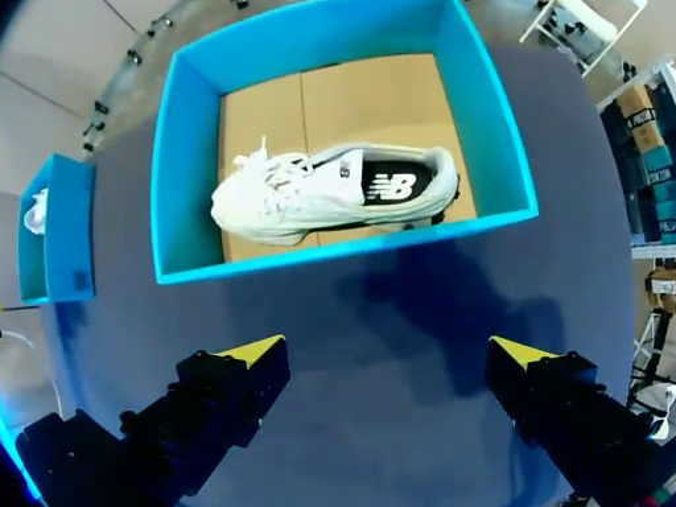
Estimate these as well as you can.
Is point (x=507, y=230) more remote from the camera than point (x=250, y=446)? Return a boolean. False
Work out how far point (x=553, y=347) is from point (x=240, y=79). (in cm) 63.7cm
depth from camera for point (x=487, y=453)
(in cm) 31.8cm
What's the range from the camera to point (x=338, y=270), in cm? 35.8cm
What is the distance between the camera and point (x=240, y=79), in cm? 35.7cm
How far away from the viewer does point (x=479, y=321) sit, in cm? 32.8cm
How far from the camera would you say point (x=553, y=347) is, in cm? 30.8cm
